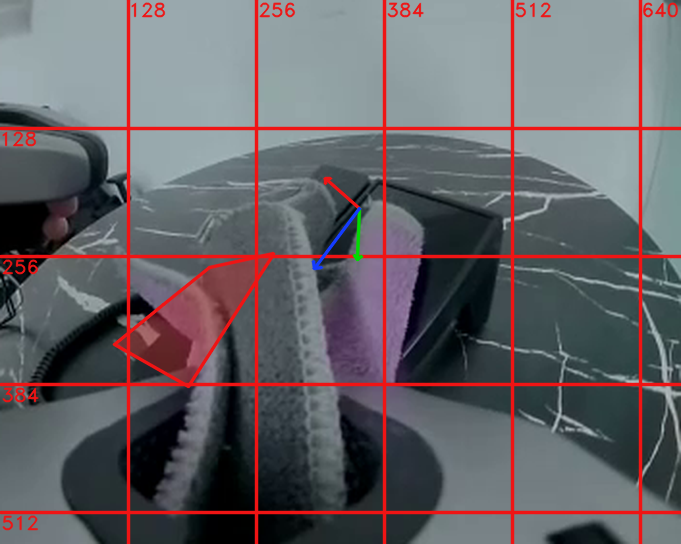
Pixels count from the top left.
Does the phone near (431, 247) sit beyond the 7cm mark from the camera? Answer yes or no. yes
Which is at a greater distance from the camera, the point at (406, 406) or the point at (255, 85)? the point at (255, 85)
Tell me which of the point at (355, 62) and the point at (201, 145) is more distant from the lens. the point at (201, 145)
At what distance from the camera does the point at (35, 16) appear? around 62.3cm
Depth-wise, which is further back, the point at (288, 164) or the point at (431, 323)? the point at (288, 164)
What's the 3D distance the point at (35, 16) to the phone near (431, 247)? around 216.0cm
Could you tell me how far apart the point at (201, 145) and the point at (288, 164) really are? around 59.0cm
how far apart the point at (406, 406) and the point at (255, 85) around 89.2cm
